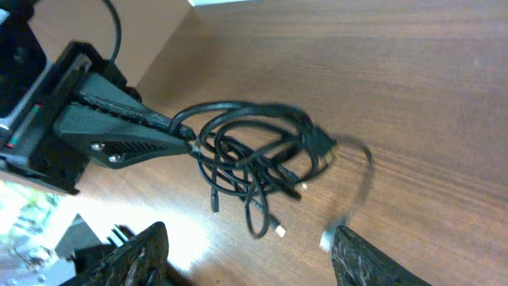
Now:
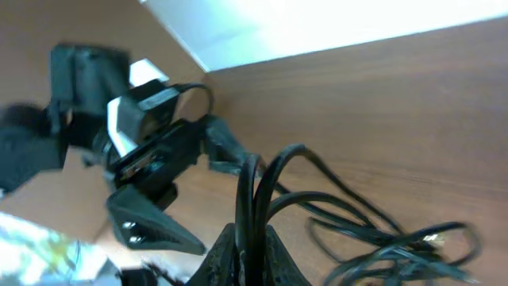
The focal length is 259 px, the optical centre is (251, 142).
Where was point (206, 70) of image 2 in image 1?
[193, 3]
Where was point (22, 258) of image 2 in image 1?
[0, 194]
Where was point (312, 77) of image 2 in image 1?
[316, 26]
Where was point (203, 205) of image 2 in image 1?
[181, 168]
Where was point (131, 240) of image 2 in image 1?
moved
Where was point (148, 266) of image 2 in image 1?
[120, 228]
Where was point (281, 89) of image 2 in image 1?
[278, 38]
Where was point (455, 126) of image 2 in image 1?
[483, 110]
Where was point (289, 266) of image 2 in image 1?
on the gripper
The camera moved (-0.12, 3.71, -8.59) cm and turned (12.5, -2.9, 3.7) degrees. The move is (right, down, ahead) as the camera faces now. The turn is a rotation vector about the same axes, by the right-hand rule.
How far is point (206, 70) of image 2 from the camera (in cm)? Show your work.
Match in image 1: (193, 3)
Lens distortion: small
With the camera's turn undone = (193, 3) rotated by (-12.5, 2.9, -3.7) degrees = (205, 73)
Shift in y = 73 - 70 = 3 px, too small to triangulate
Estimated depth ≈ 116.7 cm
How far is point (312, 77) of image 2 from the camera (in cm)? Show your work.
Match in image 1: (316, 26)
Lens distortion: small
With the camera's turn undone = (316, 26) rotated by (-12.5, 2.9, -3.7) degrees = (320, 84)
Shift in x = 320 - 312 = 8 px, too small to triangulate
Estimated depth ≈ 73.1 cm
